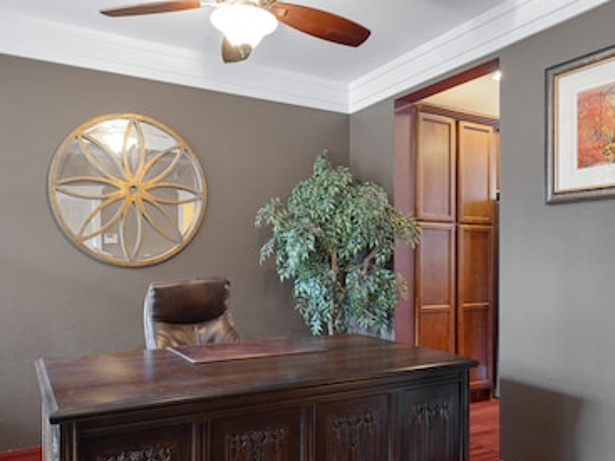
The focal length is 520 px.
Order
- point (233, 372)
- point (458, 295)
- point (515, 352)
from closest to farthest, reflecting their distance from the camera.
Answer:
point (233, 372) < point (515, 352) < point (458, 295)

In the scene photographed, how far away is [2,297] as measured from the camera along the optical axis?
311cm

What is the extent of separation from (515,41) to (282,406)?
242 centimetres

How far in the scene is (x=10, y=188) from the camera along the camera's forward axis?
3.16 m

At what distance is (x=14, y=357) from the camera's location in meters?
3.11

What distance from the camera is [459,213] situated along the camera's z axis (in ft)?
14.3

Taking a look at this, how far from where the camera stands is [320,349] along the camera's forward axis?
7.79ft

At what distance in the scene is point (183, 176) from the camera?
12.1ft

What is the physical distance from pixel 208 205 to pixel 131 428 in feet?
7.82

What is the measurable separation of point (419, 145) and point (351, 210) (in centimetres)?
105

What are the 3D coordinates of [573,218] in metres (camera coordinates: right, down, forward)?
(1.35, -0.05, 2.68)

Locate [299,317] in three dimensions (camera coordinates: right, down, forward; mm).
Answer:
(-67, 693, 4068)

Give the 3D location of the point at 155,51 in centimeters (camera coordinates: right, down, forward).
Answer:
(-102, -119, 359)

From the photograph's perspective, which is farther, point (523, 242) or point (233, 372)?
point (523, 242)

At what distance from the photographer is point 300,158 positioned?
4.20 meters

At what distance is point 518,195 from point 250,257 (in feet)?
6.28

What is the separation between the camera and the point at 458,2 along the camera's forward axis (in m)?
3.03

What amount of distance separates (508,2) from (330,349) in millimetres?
2171

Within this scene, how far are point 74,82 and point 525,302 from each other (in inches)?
120

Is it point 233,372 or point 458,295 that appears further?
point 458,295

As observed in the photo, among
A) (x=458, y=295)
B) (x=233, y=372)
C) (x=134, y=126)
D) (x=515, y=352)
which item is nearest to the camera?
(x=233, y=372)

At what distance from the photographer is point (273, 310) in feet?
13.1

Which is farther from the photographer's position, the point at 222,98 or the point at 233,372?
the point at 222,98
